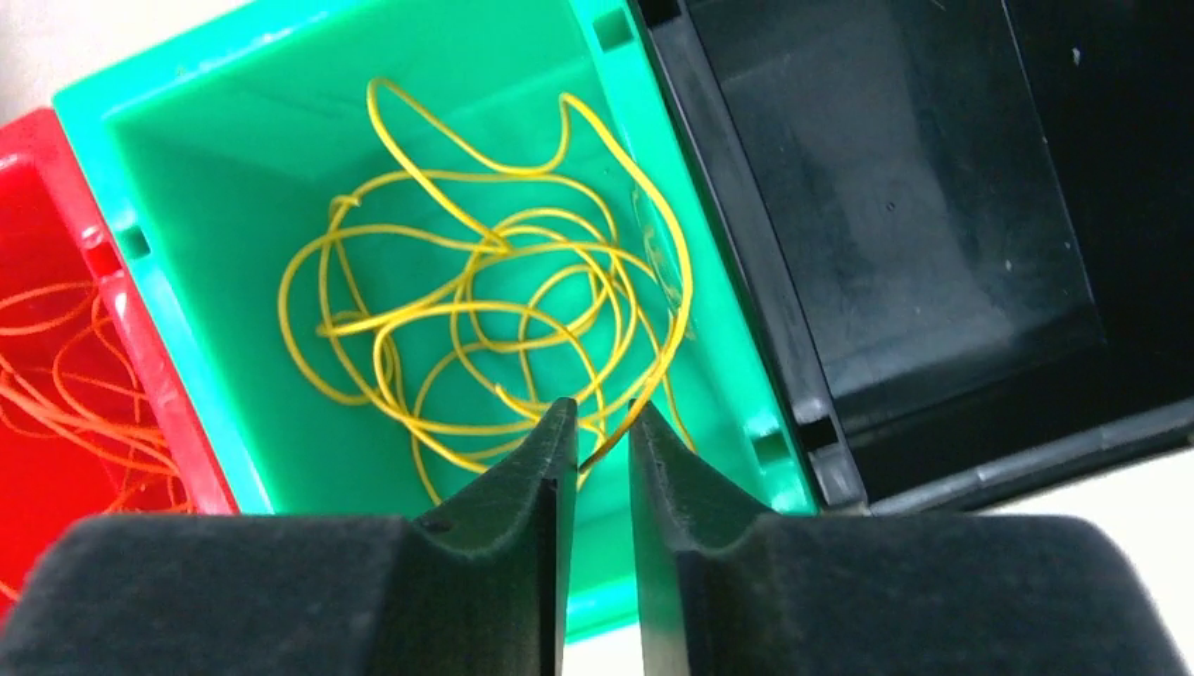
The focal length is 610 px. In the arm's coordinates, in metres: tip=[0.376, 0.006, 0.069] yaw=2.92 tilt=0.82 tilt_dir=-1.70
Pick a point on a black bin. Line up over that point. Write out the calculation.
Black bin: at (942, 141)
Where the gripper would land: (619, 381)
Gap right in the image ≈ 0.099 m
Gap up in the image ≈ 0.075 m
Image right, in the arm's axes = (cos(yaw), sin(yaw)) = (cos(2.92), sin(2.92)) = (-0.976, 0.220)
Image up, in the arm's axes = (-sin(yaw), cos(yaw)) = (-0.220, -0.976)
Move = gap right × image right + gap up × image up = 0.099 × (-0.976, 0.220) + 0.075 × (-0.220, -0.976) = (-0.113, -0.051) m
New position = tip + move = (0.376, 0.006) + (-0.113, -0.051) = (0.263, -0.045) m
Distance to move = √((-0.113)² + (-0.051)²) = 0.124 m
Lined up already (within 0.02 m)? 0.124 ≥ 0.02, so no
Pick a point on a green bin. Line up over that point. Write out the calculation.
Green bin: at (221, 133)
Where the gripper would land: (619, 381)
Gap right in the image ≈ -0.090 m
Gap up in the image ≈ 0.067 m
Image right, in the arm's axes = (cos(yaw), sin(yaw)) = (cos(2.92), sin(2.92)) = (-0.976, 0.220)
Image up, in the arm's axes = (-sin(yaw), cos(yaw)) = (-0.220, -0.976)
Move = gap right × image right + gap up × image up = -0.090 × (-0.976, 0.220) + 0.067 × (-0.220, -0.976) = (0.073, -0.085) m
New position = tip + move = (0.376, 0.006) + (0.073, -0.085) = (0.449, -0.079) m
Distance to move = √(0.073² + (-0.085)²) = 0.112 m
Lined up already (within 0.02 m)? 0.112 ≥ 0.02, so no
